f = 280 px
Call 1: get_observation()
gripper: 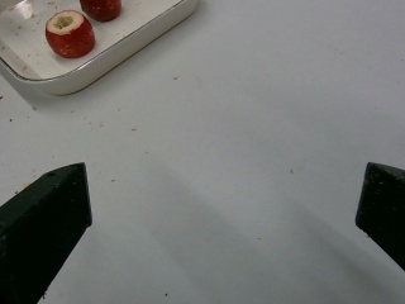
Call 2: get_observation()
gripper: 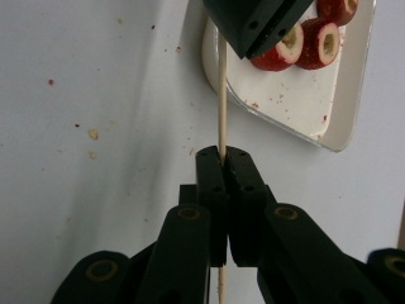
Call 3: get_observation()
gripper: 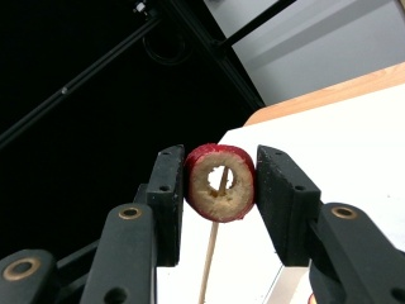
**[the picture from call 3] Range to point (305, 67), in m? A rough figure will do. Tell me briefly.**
About 1.56 meters.

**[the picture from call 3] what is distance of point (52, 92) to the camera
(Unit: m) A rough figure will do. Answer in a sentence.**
The camera is 1.14 meters from point (52, 92).

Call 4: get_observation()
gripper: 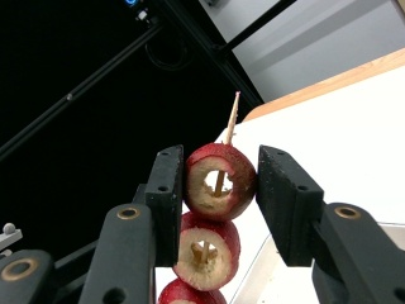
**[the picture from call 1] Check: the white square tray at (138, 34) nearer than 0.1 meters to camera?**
No

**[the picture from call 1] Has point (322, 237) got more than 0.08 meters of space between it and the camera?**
Yes

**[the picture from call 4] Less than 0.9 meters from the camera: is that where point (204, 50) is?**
No

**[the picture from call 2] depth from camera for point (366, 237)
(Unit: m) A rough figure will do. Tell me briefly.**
Around 0.30 meters.

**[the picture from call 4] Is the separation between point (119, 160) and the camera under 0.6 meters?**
No

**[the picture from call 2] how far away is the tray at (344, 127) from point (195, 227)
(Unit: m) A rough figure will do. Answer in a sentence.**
It comes to 0.19 meters.

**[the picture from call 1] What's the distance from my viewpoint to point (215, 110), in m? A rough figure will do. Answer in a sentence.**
Point (215, 110) sits about 0.16 meters away.

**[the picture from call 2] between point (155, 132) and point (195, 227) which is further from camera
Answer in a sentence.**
I'd go with point (155, 132).

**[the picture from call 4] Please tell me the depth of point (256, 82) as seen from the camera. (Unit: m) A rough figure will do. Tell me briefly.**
Close to 1.82 meters.

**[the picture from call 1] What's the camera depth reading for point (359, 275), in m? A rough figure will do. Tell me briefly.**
0.11 meters, roughly.

